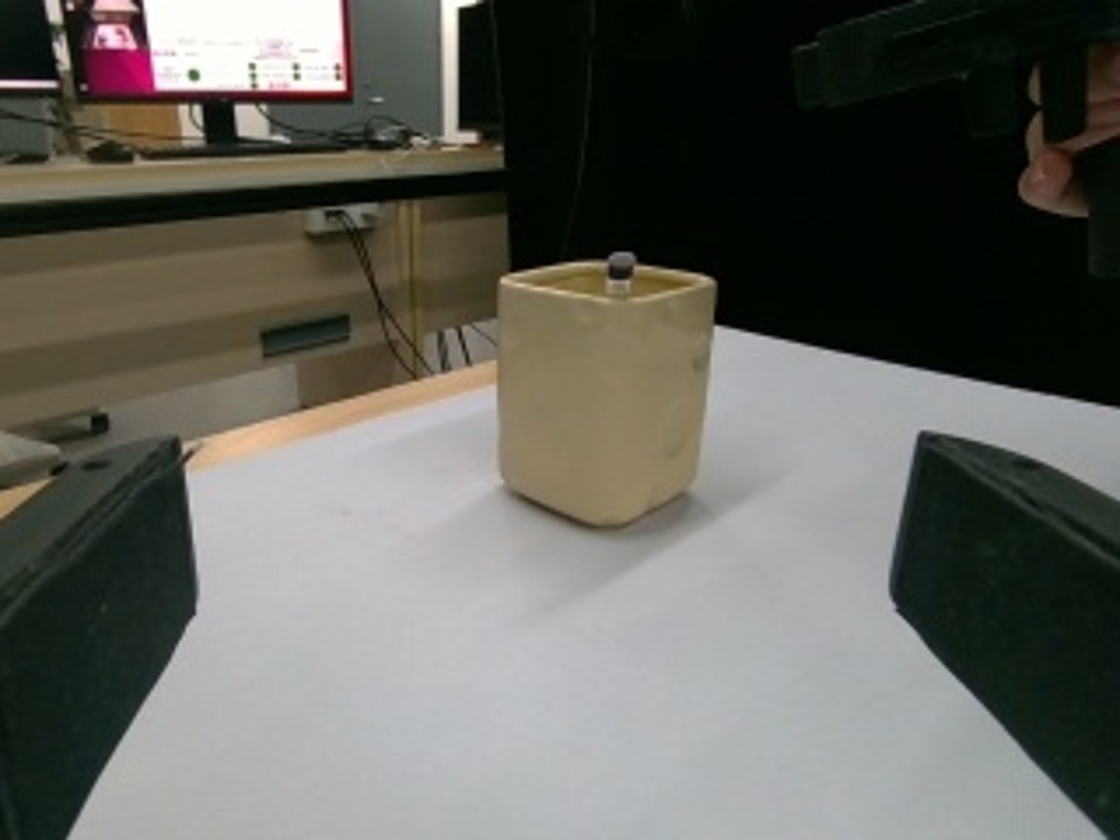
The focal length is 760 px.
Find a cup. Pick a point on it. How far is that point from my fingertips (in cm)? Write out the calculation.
Where the fingertips would meet: pixel (524, 470), depth ≈ 11.4 cm
Cup: pixel (607, 386), depth ≈ 32.2 cm
Ahead = object depth − fingertip depth = 32.2 − 11.4 = 20.8 cm
Right of the fingertips ≈ 5.3 cm
Down from the fingertips ≈ -2.2 cm
Straight-line distance = √(ahead² + right² + down²) = √(20.8² + 5.3² + (-2.2)²) = 21.6 cm
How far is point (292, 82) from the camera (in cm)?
176.2
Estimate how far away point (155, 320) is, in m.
1.426
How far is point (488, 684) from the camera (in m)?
0.259
